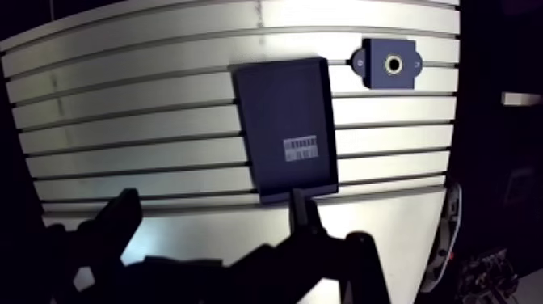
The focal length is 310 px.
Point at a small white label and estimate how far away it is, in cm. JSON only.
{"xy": [300, 147], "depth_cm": 47.2}
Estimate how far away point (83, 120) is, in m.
0.445
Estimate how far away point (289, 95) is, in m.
0.441
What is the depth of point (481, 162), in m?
1.612
